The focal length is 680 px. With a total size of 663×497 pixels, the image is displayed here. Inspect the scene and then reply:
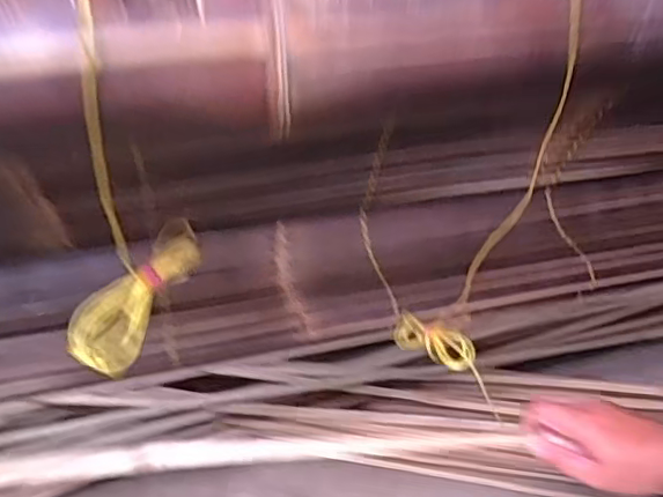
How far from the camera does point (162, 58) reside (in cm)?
26.3

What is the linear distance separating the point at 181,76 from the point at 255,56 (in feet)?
0.100

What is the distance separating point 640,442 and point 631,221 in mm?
224

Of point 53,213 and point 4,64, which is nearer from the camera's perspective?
point 4,64

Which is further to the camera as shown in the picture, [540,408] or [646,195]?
[646,195]

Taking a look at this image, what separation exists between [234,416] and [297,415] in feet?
0.298

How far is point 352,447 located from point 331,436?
0.369 meters

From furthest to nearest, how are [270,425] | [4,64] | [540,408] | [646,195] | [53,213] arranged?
[270,425] > [646,195] > [540,408] > [53,213] > [4,64]

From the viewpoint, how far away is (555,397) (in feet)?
3.493

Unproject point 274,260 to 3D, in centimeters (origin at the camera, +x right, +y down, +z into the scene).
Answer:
(-5.0, 1.1, 60.0)

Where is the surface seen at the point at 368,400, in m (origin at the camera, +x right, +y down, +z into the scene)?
(0.055, 0.226, 1.007)

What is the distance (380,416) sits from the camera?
3.270 feet

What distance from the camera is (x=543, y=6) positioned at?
0.296 m

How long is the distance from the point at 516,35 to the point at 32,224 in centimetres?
38.9

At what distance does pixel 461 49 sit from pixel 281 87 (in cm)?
7.8

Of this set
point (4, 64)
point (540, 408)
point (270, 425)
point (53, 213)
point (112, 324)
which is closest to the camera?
point (4, 64)

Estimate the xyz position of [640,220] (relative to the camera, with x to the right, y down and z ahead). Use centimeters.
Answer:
(31.6, -2.9, 69.5)

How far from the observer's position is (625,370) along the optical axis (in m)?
1.252

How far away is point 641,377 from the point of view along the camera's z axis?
1.251 metres

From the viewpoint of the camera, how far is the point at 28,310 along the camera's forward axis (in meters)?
0.578

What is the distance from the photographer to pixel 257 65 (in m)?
0.268

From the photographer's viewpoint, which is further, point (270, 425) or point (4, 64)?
point (270, 425)

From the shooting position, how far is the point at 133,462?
1.968 ft
